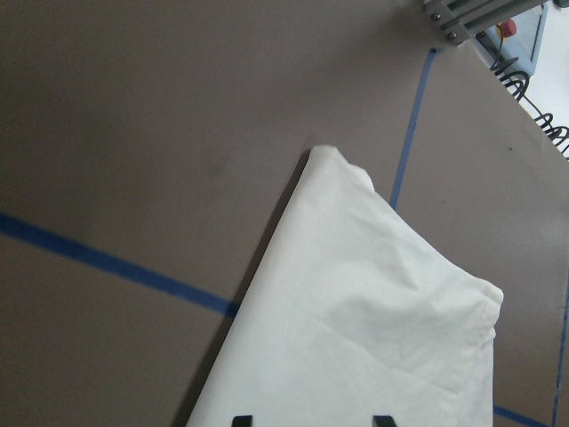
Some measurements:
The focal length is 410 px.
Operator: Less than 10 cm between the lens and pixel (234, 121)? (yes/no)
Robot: No
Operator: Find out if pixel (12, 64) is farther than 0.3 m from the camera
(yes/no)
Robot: No
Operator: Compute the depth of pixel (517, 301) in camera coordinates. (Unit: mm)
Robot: Roughly 512 mm from the viewpoint.
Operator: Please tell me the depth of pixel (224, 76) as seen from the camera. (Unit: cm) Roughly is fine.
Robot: Somewhere near 30 cm.
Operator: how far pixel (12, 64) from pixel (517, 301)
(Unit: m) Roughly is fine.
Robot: About 0.56 m, straight-line.
